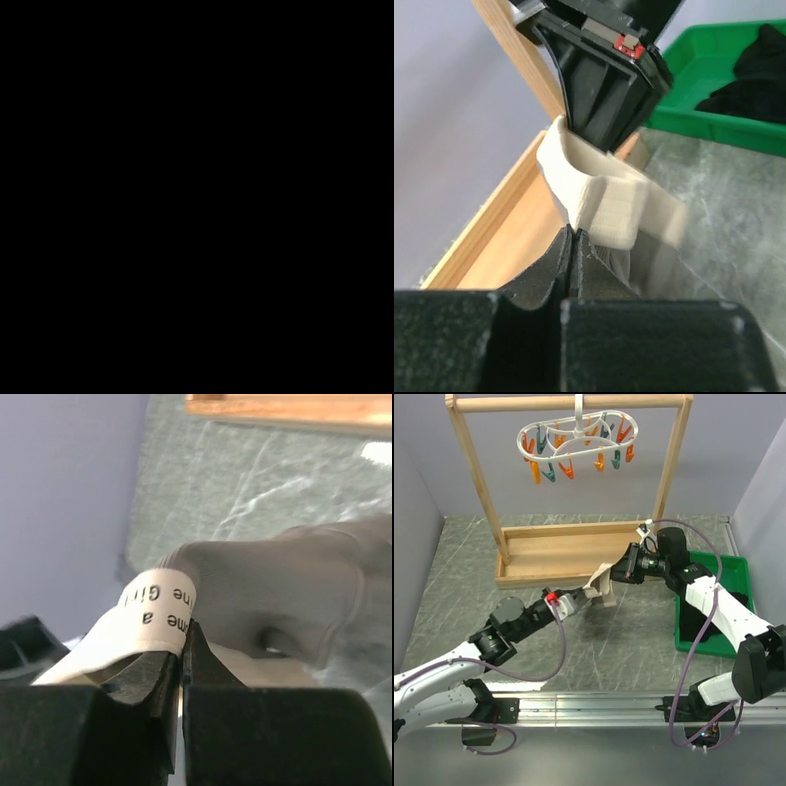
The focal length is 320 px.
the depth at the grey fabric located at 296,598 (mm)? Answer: Close to 191 millimeters.
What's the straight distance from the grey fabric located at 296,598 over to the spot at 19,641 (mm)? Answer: My estimate is 205 millimeters.
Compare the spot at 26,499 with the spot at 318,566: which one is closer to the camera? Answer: The spot at 318,566 is nearer the lens.
